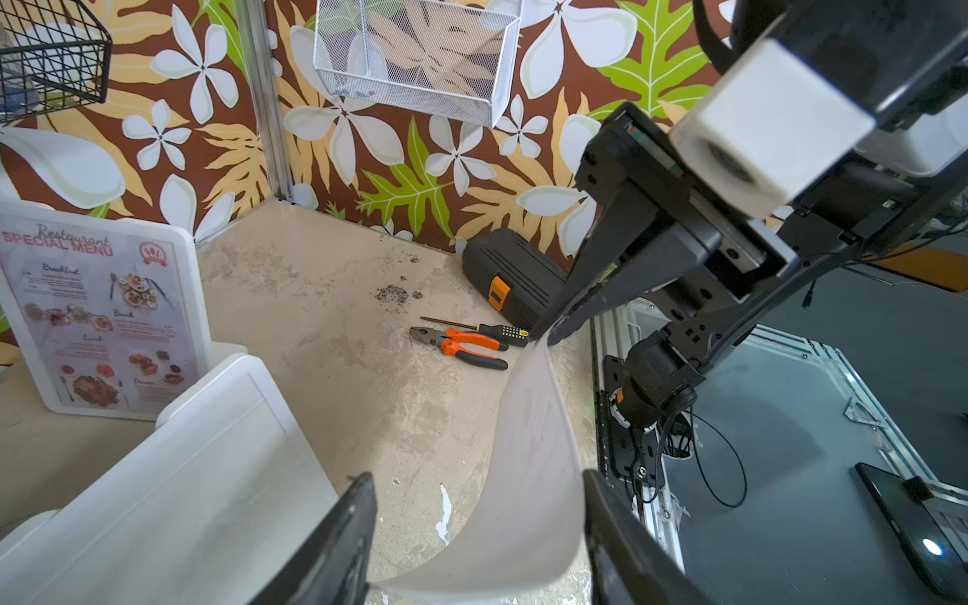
the pinkish SPECIAL MENU sideways distance from gripper: Left by 358 mm.
tool tip to the pinkish SPECIAL MENU along axis: 222 mm.
